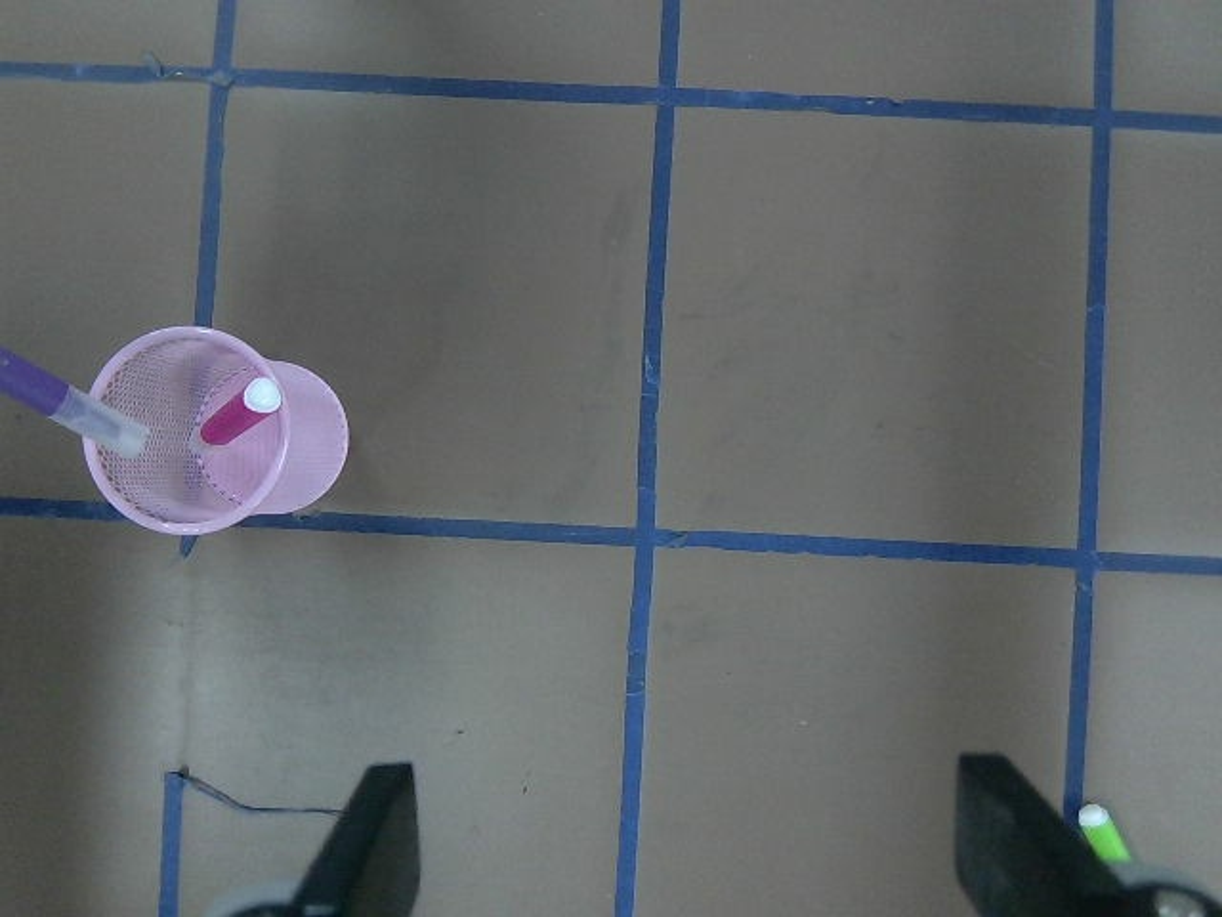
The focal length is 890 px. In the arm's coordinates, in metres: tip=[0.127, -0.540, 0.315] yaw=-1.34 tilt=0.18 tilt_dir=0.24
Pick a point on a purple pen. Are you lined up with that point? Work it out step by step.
Purple pen: pixel (42, 388)
Going straight down, the gripper lands at: (642, 608)
Offset right in the picture ≈ -0.220 m
Offset up in the picture ≈ 0.100 m
Picture right, in the arm's axes = (cos(yaw), sin(yaw)) = (cos(-1.34), sin(-1.34)) = (0.229, -0.973)
Picture up, in the arm's axes = (-sin(yaw), cos(yaw)) = (0.973, 0.229)
Move = offset right × picture right + offset up × picture up = -0.220 × (0.229, -0.973) + 0.100 × (0.973, 0.229) = (0.047, 0.237) m
Goal = tip + move = (0.127, -0.540) + (0.047, 0.237) = (0.174, -0.303) m
Length of the move = √(0.047² + 0.237²) = 0.242 m
Lined up (within 0.02 m)? 0.242 ≥ 0.02, so no
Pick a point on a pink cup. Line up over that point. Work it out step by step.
Pink cup: pixel (316, 449)
Going straight down, the gripper lands at: (642, 608)
Offset right in the picture ≈ -0.158 m
Offset up in the picture ≈ 0.085 m
Picture right, in the arm's axes = (cos(yaw), sin(yaw)) = (cos(-1.34), sin(-1.34)) = (0.229, -0.973)
Picture up, in the arm's axes = (-sin(yaw), cos(yaw)) = (0.973, 0.229)
Move = offset right × picture right + offset up × picture up = -0.158 × (0.229, -0.973) + 0.085 × (0.973, 0.229) = (0.047, 0.173) m
Goal = tip + move = (0.127, -0.540) + (0.047, 0.173) = (0.174, -0.367) m
Length of the move = √(0.047² + 0.173²) = 0.179 m
Lined up before moving (within 0.02 m)? 0.179 ≥ 0.02, so no
